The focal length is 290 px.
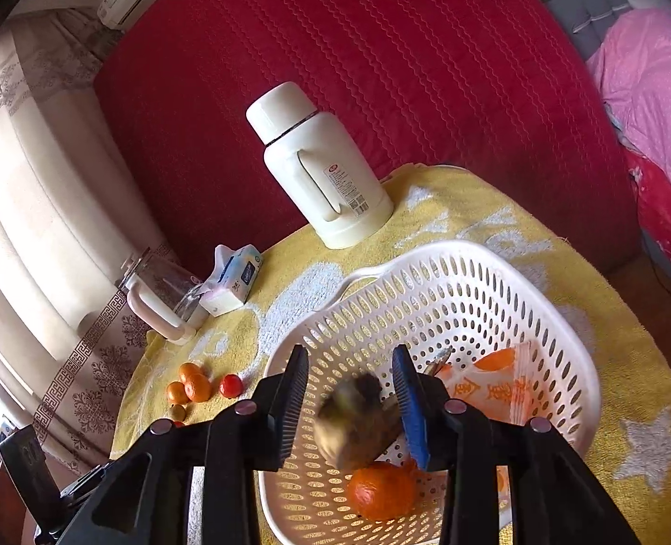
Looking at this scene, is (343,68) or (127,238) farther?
(127,238)

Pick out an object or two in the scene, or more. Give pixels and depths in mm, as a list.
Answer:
- orange (380, 489): 111 mm
- banana (358, 421): 115 mm
- white perforated basket (449, 251): 176 mm

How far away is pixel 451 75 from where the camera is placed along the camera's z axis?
66.7cm

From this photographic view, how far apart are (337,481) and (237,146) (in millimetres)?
1016

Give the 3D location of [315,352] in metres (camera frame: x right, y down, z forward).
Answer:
(-0.015, 0.060, 0.211)

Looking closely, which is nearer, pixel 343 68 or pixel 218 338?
pixel 218 338

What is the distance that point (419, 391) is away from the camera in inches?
3.43

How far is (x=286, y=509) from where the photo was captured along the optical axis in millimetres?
109

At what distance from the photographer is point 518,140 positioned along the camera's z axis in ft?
2.231

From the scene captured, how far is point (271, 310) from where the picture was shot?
405 millimetres

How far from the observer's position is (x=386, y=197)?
1.371 ft

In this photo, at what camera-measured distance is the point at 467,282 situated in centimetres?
17.7

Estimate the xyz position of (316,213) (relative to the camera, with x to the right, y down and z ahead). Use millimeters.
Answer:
(-26, -81, 392)

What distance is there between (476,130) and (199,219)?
1.058 metres

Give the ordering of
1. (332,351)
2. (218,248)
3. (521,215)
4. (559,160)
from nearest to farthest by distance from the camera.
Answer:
(332,351) → (521,215) → (218,248) → (559,160)

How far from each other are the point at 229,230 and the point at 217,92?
538 millimetres

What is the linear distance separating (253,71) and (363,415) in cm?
104.9

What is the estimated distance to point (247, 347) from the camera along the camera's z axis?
367mm
